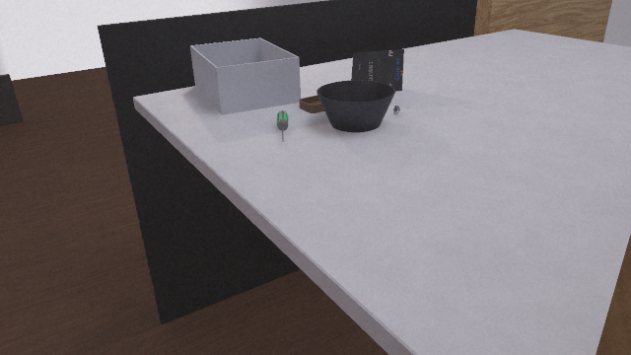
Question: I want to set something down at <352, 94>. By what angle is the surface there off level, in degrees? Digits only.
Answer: 68

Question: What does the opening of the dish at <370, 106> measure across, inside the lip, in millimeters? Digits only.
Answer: 137

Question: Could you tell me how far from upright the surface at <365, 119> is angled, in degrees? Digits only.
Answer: 23

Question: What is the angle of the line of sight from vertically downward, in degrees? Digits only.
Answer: 64

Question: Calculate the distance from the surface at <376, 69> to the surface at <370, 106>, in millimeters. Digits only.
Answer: 263

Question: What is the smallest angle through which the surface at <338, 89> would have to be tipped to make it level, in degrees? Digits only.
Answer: 68

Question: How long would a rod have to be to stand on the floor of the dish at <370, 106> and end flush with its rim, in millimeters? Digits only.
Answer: 61

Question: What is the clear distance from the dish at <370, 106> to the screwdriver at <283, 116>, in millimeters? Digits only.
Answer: 70

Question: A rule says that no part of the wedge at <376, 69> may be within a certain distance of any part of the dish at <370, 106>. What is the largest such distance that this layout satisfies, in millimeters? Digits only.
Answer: 113

